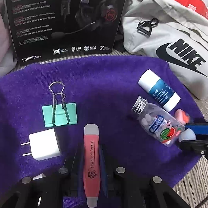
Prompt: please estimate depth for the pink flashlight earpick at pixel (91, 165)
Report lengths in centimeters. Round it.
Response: 10 centimeters

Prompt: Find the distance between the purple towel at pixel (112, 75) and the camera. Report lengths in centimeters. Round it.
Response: 20 centimeters

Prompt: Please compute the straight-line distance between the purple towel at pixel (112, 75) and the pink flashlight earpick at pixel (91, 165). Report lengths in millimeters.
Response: 150 millimeters

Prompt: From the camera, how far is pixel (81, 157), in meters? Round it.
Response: 0.09 meters

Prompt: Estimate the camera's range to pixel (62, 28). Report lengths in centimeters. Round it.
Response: 17 centimeters

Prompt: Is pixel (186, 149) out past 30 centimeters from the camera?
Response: no

